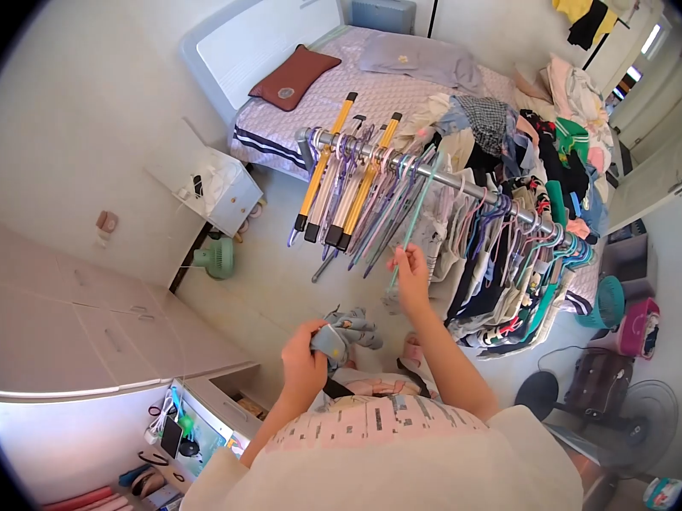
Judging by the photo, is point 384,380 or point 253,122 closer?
point 384,380

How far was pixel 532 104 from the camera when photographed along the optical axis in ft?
2.797

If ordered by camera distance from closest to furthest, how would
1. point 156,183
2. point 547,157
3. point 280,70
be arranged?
1. point 547,157
2. point 156,183
3. point 280,70

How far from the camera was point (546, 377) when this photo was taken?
1.050m

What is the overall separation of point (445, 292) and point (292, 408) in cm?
42.4

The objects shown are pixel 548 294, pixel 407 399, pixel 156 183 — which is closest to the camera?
pixel 407 399

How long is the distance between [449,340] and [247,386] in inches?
46.50

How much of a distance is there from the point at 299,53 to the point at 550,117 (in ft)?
4.332

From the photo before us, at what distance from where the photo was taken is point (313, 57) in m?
1.092

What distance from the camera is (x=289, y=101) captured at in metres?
1.074

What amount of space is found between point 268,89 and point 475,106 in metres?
0.932

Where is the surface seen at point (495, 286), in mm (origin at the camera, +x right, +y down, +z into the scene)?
(354, 71, 526)

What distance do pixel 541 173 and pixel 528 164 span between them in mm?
109

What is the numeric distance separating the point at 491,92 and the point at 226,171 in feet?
4.634

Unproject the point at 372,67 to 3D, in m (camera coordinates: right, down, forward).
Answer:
(0.147, -0.952, 1.071)

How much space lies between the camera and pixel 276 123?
105.2cm

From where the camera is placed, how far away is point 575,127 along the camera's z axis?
28.31 inches

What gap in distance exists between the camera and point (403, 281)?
435 mm

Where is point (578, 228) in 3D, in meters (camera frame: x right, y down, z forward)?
(0.995, -0.119, 0.760)

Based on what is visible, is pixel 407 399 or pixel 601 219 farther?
pixel 601 219

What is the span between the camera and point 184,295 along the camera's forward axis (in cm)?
135.8

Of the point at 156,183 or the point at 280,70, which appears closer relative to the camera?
the point at 156,183

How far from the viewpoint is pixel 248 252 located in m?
1.451
